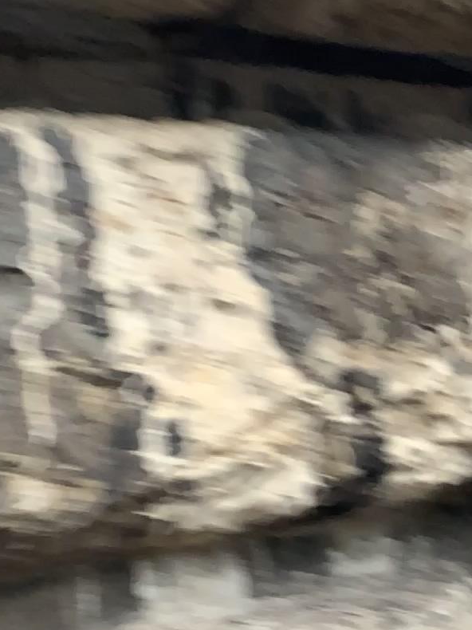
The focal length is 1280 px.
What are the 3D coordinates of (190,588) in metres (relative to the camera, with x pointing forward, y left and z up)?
(1.06, 0.04, -0.23)

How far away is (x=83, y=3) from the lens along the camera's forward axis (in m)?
0.95

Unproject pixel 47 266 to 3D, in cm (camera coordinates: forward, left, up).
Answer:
(94, 14, 4)

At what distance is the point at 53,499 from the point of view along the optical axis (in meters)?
0.91

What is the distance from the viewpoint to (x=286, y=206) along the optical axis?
3.55 ft

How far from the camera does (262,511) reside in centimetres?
104

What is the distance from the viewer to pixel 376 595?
1.11m

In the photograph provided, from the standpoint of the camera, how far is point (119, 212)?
0.98 metres

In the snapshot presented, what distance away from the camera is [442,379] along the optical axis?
1.14m

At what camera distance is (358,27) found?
44.4 inches

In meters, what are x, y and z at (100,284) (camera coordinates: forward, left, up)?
(0.96, 0.10, 0.02)

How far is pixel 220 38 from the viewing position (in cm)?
117
